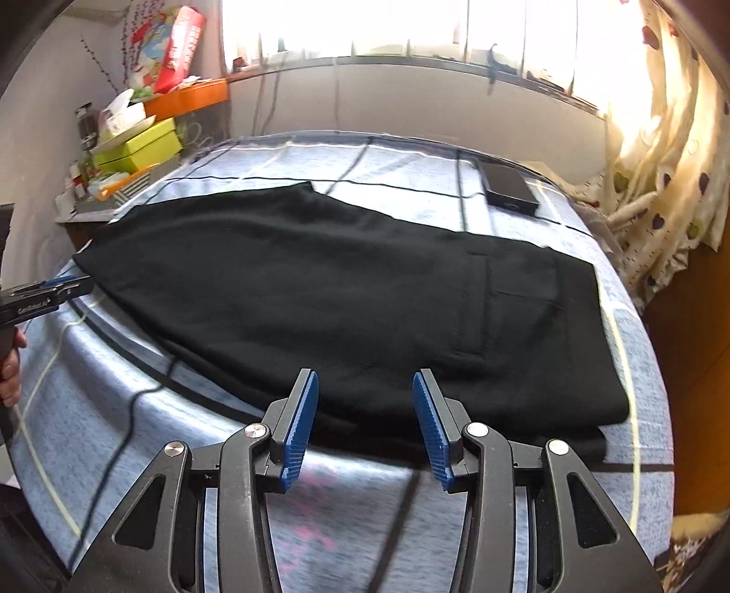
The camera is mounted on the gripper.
From the lens, the spot at pixel [321, 400] is about 134 mm away.
Relative to the camera, the spot at pixel [366, 340] sits at a depth of 160 mm.
The range from the camera to the spot at pixel [161, 127] is 444 mm.
The distance between the lens and the spot at pixel [407, 446] is 122 mm.
The spot at pixel [404, 142] appears at a camera distance of 446 mm.
Depth-wise, of the spot at pixel [195, 279] and the spot at pixel [487, 465], the nearer is the spot at pixel [487, 465].
